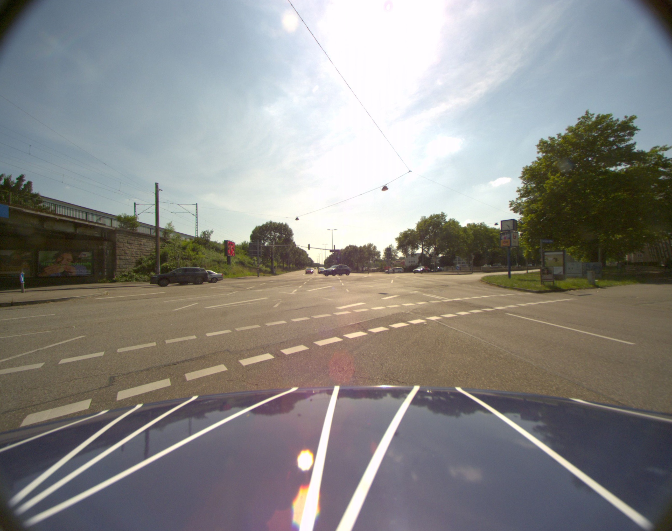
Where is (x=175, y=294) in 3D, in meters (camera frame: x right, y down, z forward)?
(-9.66, 1.59, 14.08)

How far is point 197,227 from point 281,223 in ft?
59.7

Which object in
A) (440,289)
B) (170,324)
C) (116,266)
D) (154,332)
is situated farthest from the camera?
(116,266)

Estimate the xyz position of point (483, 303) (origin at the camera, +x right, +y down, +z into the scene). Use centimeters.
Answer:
(608, 146, 984)

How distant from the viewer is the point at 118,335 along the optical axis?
578cm

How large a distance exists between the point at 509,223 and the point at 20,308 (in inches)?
1219

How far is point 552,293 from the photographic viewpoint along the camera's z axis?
13.0m

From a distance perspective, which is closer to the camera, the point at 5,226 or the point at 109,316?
the point at 109,316

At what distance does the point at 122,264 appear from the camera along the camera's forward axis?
27.8m

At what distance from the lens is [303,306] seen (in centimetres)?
939

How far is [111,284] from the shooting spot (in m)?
25.3

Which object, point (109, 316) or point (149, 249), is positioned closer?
point (109, 316)

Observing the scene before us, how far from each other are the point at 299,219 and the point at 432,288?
813 inches

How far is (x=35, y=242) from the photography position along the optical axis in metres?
22.8

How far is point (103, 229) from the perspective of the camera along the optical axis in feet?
86.0

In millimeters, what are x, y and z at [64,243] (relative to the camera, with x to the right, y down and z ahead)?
(-27747, -2500, 23970)

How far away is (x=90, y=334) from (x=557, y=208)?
35.4 metres

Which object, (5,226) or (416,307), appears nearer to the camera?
(416,307)

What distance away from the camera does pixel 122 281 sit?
26955mm

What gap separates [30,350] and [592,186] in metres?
38.5

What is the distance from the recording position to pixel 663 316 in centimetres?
749

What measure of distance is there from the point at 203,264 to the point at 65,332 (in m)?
31.4

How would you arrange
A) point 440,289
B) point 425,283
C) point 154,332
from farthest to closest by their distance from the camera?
point 425,283 → point 440,289 → point 154,332
